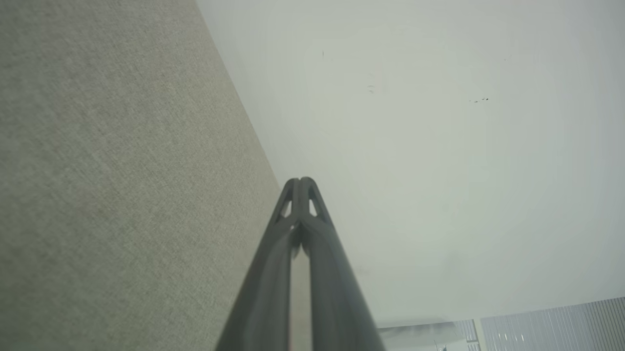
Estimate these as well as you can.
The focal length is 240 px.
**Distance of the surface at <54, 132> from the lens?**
123 mm

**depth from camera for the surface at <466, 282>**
950 mm

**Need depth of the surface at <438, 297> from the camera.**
1019 mm

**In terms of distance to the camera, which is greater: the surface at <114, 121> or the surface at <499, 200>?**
the surface at <499, 200>

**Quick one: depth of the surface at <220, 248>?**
235 mm

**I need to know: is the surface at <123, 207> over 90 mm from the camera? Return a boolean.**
true

